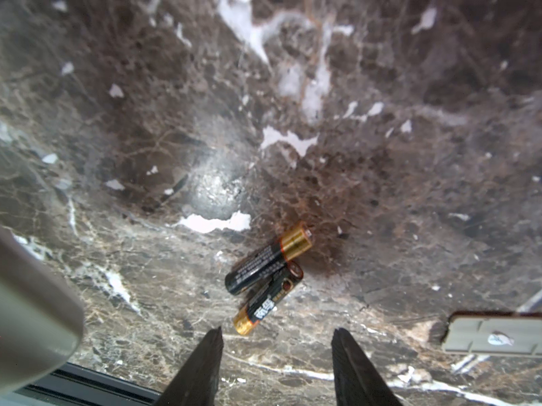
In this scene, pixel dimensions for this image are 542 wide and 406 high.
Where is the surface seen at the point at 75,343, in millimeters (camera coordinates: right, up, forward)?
(-55, -37, 64)

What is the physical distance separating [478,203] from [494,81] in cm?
3.9

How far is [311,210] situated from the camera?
3.58 inches

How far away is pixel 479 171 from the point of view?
79 mm

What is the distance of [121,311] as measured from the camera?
125 mm

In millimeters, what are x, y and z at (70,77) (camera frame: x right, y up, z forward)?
(-68, 40, 80)

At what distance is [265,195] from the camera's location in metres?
0.090

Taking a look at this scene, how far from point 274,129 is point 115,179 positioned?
0.067 m

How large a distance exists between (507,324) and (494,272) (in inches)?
1.22

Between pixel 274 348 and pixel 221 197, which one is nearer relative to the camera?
pixel 221 197

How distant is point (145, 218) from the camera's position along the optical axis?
0.100 m

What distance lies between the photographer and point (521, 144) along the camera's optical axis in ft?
0.245

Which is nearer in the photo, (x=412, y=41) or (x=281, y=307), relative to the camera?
(x=412, y=41)

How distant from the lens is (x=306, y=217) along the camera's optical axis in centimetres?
9.2

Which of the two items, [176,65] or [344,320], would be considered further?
[344,320]

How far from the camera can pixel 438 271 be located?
97mm

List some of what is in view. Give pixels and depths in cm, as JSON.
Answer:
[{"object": "tabletop", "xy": [340, 140], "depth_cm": 8.0}]

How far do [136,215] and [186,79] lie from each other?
0.057m
